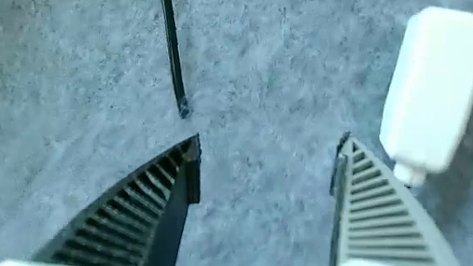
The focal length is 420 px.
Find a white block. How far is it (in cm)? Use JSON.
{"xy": [435, 87], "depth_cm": 13.2}
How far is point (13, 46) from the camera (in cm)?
25.5
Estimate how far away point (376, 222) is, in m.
0.09
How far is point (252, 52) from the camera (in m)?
0.18
